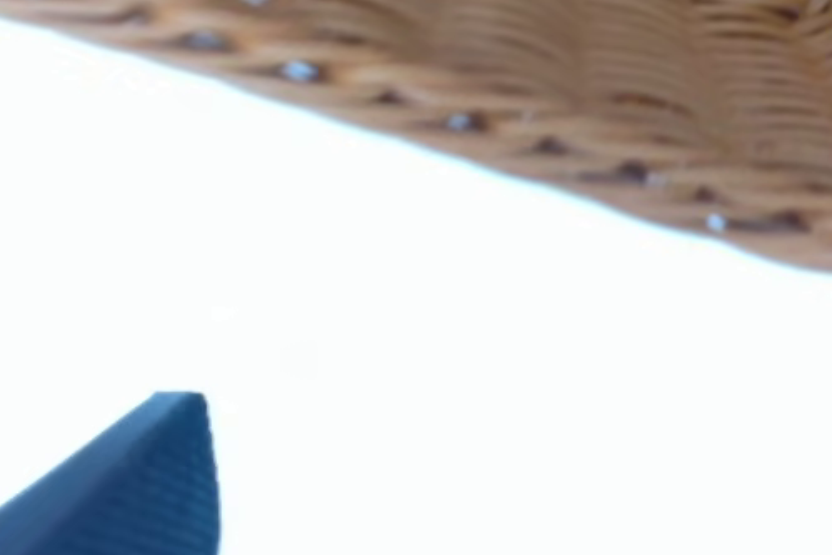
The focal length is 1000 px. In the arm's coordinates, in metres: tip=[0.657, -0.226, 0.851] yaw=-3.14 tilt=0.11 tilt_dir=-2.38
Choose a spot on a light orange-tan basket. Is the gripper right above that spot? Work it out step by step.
Light orange-tan basket: pixel (741, 7)
Spot straight below the gripper: (507, 151)
Gap right in the image ≈ 0.053 m
Gap up in the image ≈ 0.033 m
Image right, in the arm's axes = (cos(yaw), sin(yaw)) = (cos(-3.14), sin(-3.14)) = (-1.000, -0.002)
Image up, in the arm's axes = (-sin(yaw), cos(yaw)) = (0.002, -1.000)
Move = gap right × image right + gap up × image up = 0.053 × (-1.000, -0.002) + 0.033 × (0.002, -1.000) = (-0.053, -0.033) m
New position = tip + move = (0.657, -0.226) + (-0.053, -0.033) = (0.604, -0.259) m
Distance to move = √((-0.053)² + (-0.033)²) = 0.062 m
Lined up (within 0.02 m)? 0.062 ≥ 0.02, so no
